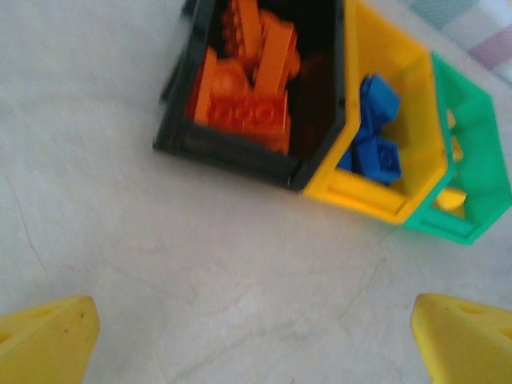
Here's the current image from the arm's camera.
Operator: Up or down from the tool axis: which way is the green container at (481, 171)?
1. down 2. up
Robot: 1
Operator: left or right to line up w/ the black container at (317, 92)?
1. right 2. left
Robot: 1
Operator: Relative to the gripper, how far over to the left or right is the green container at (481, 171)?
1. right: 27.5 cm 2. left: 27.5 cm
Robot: 1
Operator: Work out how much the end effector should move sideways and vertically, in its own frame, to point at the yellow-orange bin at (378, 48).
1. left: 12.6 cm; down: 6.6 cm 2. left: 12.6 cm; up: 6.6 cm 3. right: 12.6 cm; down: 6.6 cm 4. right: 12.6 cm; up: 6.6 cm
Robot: 4
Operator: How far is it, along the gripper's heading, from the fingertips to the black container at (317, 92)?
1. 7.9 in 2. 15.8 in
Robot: 1
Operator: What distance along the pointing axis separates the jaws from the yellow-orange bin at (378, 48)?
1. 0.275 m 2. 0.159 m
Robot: 1
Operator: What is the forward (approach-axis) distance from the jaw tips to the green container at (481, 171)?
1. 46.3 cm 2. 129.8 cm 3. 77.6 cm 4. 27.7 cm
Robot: 4
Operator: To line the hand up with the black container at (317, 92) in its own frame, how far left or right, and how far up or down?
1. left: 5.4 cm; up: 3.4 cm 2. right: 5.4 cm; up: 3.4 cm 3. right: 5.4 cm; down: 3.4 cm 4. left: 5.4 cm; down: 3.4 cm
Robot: 2
